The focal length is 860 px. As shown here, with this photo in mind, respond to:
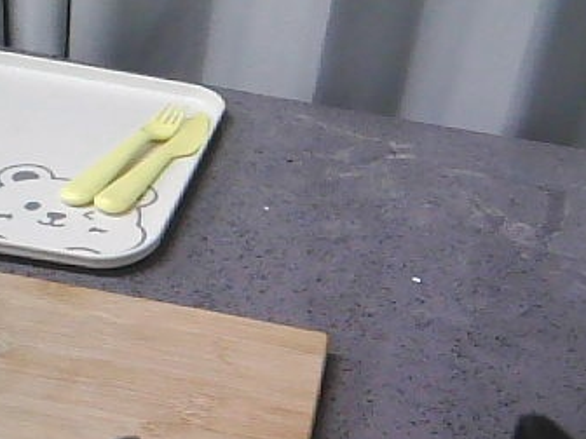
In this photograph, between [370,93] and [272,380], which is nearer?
[272,380]

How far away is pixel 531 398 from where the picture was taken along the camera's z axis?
0.446 metres

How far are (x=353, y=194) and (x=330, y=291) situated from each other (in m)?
0.125

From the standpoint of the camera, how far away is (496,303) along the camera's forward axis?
51.7cm

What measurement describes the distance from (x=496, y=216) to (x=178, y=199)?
0.743 ft

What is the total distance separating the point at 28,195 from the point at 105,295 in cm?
13.4

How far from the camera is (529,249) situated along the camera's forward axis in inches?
22.69

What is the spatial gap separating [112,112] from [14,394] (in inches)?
12.93

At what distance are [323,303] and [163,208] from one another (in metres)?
0.131

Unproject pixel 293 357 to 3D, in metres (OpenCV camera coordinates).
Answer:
(0.000, 0.069, 0.426)

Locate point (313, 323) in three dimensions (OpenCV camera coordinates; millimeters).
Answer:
(11, 58, 478)

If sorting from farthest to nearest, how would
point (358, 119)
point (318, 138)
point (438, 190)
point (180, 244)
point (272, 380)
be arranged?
point (358, 119) > point (318, 138) > point (438, 190) > point (180, 244) > point (272, 380)

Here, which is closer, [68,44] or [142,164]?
[142,164]

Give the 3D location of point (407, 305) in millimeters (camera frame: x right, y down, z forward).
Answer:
(68, 51, 504)

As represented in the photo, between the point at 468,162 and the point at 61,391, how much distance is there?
402 mm

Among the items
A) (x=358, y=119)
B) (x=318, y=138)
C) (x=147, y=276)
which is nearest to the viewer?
(x=147, y=276)

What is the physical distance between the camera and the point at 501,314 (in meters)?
0.508

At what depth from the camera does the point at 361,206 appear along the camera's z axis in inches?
23.66

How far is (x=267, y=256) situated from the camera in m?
0.532

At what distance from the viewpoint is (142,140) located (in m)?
0.623

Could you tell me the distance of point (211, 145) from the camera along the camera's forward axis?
65.3 cm

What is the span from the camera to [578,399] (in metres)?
0.448
